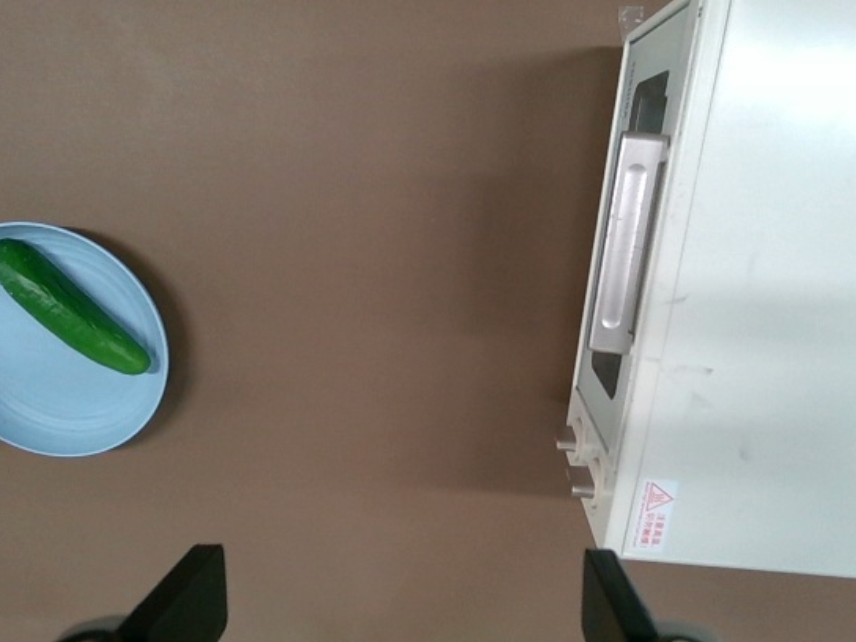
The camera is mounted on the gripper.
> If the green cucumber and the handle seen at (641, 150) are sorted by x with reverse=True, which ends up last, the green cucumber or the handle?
the green cucumber
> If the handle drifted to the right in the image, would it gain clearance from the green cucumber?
yes
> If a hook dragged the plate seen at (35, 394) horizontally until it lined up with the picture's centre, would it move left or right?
right
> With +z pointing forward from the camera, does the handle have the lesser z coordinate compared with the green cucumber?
yes
